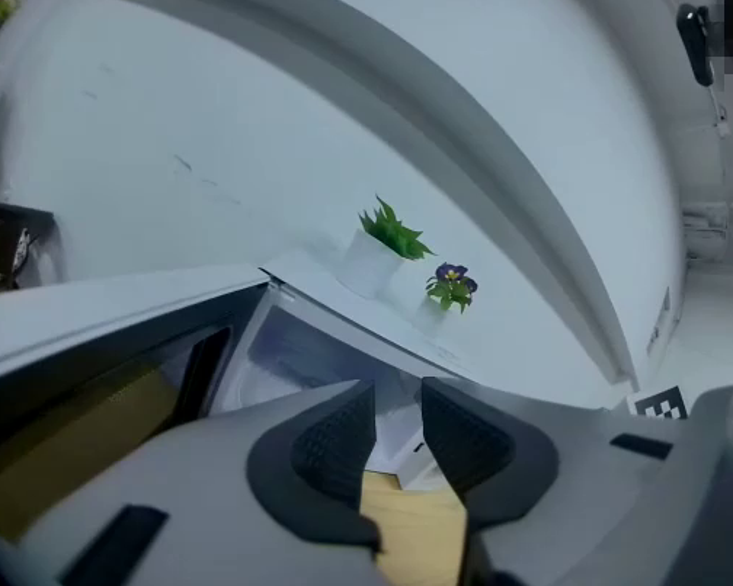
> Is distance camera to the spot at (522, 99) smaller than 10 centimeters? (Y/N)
N
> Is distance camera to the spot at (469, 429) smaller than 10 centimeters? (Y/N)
Y
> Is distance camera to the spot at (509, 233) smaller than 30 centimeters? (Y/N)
N
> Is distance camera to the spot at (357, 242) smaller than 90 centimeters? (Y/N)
Y
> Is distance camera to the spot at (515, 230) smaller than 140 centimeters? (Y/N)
Y
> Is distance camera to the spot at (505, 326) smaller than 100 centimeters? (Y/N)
Y
